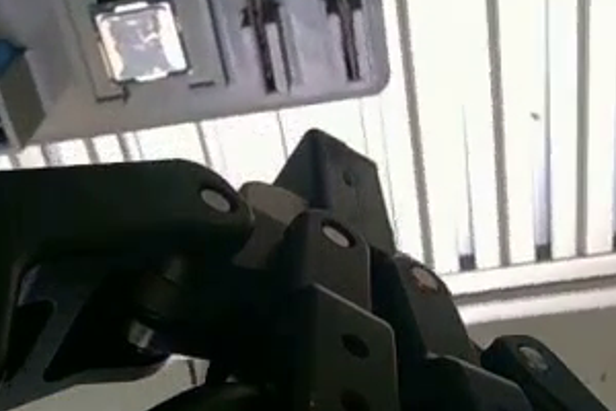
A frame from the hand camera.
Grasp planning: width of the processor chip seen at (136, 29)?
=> 3.5 centimetres
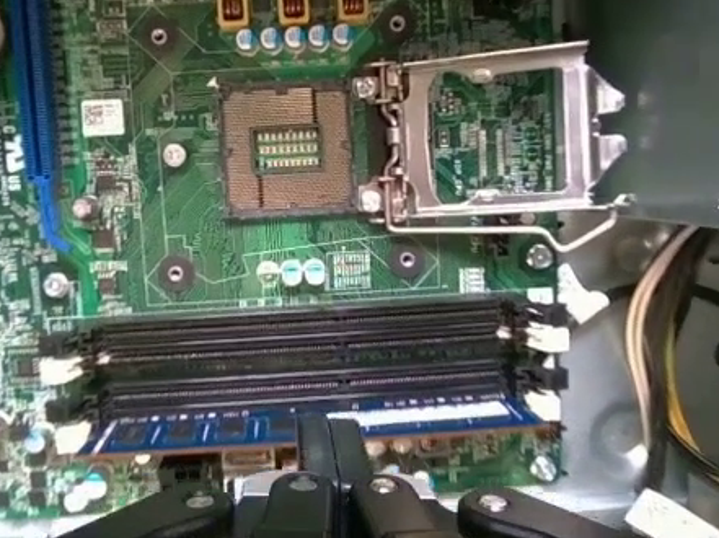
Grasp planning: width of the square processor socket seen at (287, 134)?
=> 4.0 centimetres
